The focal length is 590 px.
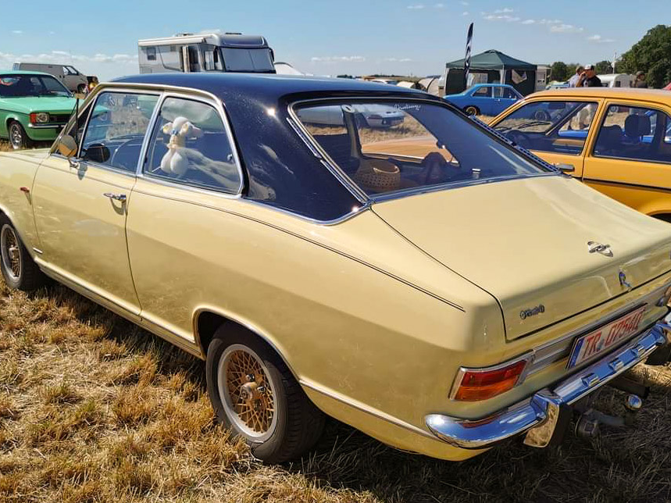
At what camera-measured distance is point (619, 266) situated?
2.11 meters

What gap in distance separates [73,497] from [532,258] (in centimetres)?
195

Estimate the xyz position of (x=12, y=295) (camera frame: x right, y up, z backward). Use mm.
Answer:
(-2327, -318, -4216)

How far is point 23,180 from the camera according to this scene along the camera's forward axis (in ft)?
12.1

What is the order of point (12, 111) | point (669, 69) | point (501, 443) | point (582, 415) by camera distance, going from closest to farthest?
1. point (501, 443)
2. point (582, 415)
3. point (12, 111)
4. point (669, 69)

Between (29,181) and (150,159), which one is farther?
(29,181)

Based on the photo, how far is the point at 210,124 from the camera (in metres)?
2.66

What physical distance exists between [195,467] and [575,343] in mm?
1611

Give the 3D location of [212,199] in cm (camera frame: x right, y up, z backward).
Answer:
(-52, 22, -247)

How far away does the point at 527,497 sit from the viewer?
2.37 metres

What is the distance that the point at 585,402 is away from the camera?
7.30 feet

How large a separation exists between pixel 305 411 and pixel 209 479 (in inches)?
21.3

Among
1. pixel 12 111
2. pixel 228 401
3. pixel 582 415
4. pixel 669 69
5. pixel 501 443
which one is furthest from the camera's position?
pixel 669 69

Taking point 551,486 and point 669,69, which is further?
point 669,69

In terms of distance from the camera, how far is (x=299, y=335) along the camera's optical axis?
2.08 metres

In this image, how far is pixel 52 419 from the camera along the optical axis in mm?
2788

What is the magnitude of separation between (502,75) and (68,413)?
26.8 meters

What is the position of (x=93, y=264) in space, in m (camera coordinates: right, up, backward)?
(-1.31, -0.07, -3.16)

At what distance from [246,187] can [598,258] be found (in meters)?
1.36

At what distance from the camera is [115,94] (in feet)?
11.0

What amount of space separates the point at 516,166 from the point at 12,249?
3528 millimetres

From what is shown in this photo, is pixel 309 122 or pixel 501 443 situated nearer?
pixel 501 443

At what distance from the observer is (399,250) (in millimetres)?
1915
